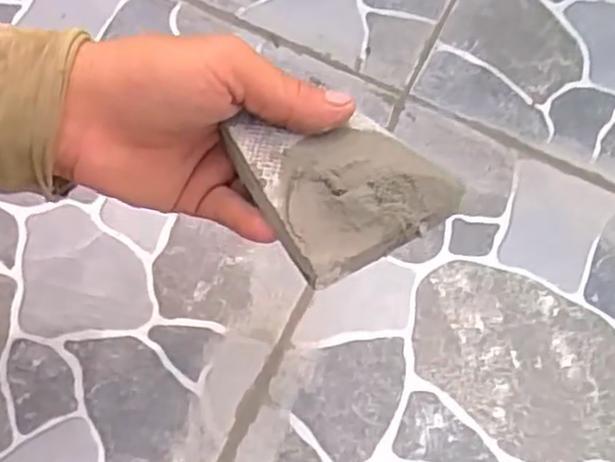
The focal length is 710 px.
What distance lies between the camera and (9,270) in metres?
0.495

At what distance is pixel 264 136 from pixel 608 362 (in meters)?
0.320

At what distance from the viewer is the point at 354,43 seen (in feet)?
1.884

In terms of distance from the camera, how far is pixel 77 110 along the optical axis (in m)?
0.308

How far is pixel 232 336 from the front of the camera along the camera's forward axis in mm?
493

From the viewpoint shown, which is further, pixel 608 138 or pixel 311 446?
pixel 608 138

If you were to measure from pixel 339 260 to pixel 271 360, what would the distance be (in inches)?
8.14

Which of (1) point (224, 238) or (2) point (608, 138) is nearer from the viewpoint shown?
(1) point (224, 238)

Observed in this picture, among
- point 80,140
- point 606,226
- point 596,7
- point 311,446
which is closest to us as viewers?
point 80,140

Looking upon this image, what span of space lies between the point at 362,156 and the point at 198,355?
0.726 feet

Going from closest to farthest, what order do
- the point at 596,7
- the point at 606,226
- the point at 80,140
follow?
the point at 80,140
the point at 606,226
the point at 596,7

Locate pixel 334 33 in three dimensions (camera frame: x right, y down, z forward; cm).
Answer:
(2.1, -15.8, 57.7)

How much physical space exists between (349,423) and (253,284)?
0.116m

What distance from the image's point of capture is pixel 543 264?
0.532 meters

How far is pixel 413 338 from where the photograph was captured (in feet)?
1.649

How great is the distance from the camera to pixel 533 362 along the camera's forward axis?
0.505 m

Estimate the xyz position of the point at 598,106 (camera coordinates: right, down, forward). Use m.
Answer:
(0.234, -0.099, 0.585)

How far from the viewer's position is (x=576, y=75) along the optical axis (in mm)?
604

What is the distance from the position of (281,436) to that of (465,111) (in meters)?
0.290

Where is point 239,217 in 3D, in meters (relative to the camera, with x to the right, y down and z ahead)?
(-0.032, -0.007, 0.337)

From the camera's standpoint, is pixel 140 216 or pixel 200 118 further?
pixel 140 216

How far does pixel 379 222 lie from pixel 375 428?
0.222 m

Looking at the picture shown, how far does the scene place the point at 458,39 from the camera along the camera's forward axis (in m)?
0.598
